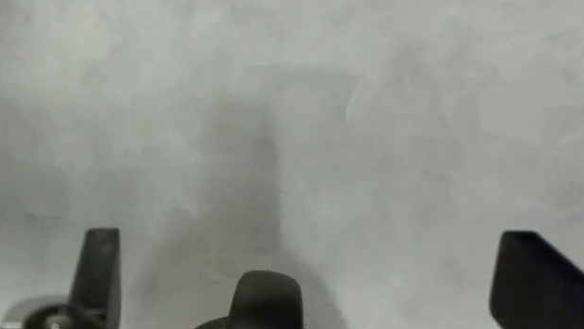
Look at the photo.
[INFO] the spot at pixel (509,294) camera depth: 16.3cm.
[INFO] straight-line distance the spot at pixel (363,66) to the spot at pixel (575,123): 14.8cm.
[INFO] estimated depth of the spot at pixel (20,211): 50.9cm.
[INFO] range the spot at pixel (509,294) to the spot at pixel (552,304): 1.8cm.
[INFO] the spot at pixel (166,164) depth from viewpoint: 50.9cm.
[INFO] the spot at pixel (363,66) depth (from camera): 50.7cm.
